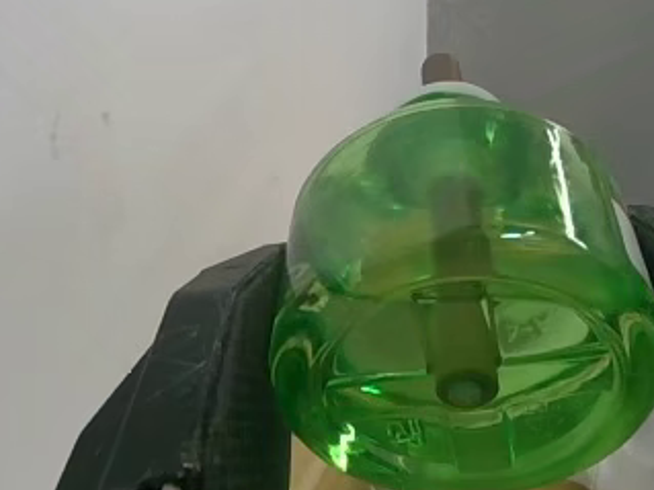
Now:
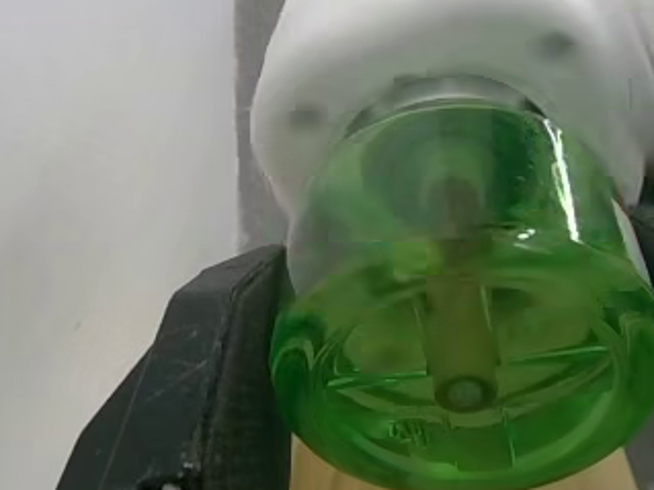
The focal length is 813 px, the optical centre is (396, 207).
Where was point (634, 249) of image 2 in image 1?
on the gripper
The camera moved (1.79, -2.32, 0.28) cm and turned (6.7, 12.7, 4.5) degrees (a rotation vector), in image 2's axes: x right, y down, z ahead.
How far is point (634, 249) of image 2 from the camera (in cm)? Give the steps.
Same point in image 1: it moves with the camera, so can't triangulate
Depth by eye ≈ 8.6 cm
